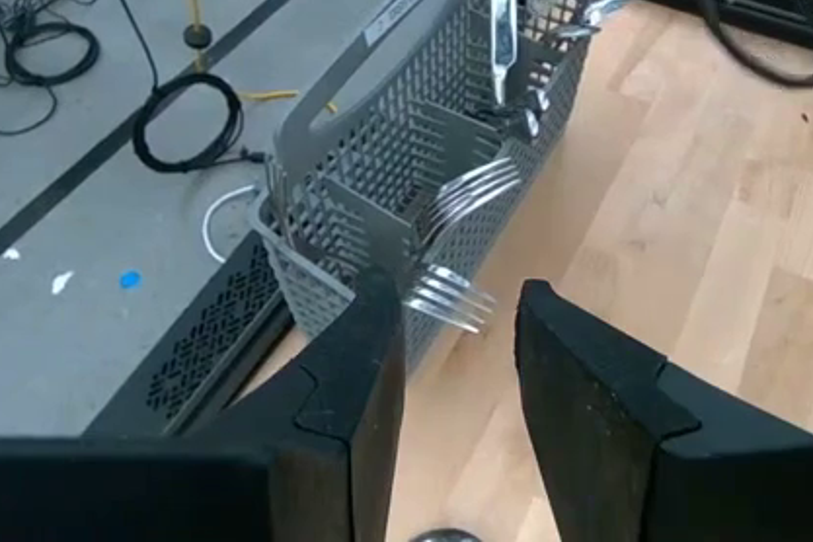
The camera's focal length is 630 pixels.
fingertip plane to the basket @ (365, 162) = 31.1 cm
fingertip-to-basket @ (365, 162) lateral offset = left 4.3 cm
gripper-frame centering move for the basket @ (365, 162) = left 4.3 cm; down 6.8 cm
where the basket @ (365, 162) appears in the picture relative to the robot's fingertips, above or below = above
